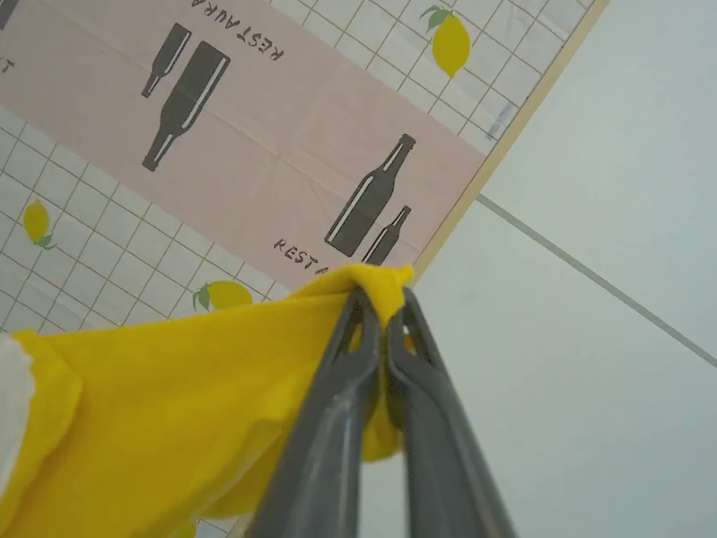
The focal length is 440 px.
The white panel at <689, 204> sits 0.72 m from the camera.
Between pixel <584, 119> and pixel <660, 381>, the one closer to the camera is pixel <584, 119>.
The distance from the camera to pixel <532, 462> is 0.83 m.
